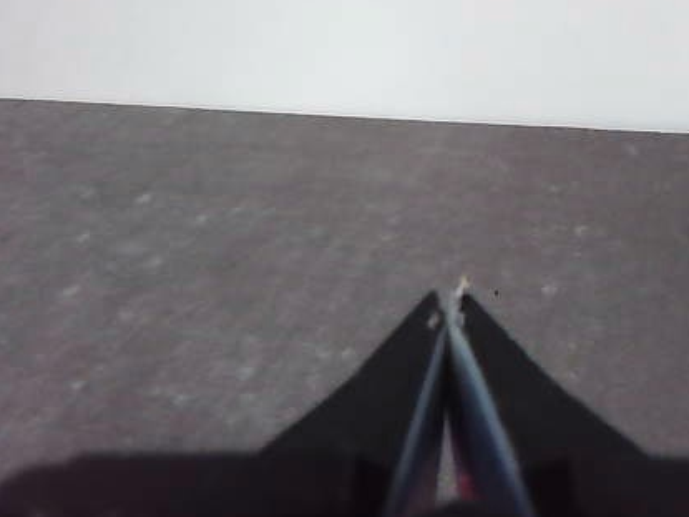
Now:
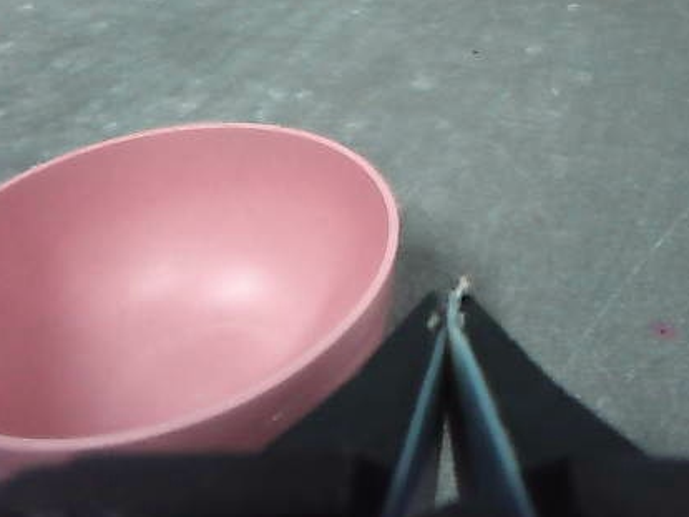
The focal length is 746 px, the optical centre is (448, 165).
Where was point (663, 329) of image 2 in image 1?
out of view
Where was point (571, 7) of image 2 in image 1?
[580, 231]
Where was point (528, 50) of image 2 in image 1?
[545, 290]
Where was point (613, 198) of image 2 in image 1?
hidden
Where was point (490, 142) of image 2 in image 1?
hidden
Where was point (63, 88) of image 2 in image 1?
[132, 349]
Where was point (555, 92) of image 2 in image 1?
[572, 348]
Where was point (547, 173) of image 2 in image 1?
hidden
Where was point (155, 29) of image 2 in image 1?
[205, 265]
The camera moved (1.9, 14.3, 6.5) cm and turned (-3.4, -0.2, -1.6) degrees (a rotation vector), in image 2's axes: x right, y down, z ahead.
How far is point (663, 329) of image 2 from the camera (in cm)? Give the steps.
In image 1: out of view, so can't triangulate
Estimated depth ≈ 29.3 cm
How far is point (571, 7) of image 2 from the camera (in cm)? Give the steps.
In image 1: (580, 231)
Lens distortion: small
Corrected for the turn = (580, 231) rotated by (3.4, 0.2, 1.6) degrees = (581, 190)
Shift in y = 190 - 7 = 183 px
Pixels from centre = 190 - 165 = 25 px
Depth = (focal length × move down - pixels from centre × move ahead) / shift = (746 × 14.3 - 25 × 6.5) / 183 = (10667.8 - 162.5) / 183 = 10505.3 / 183 = 57.4 cm
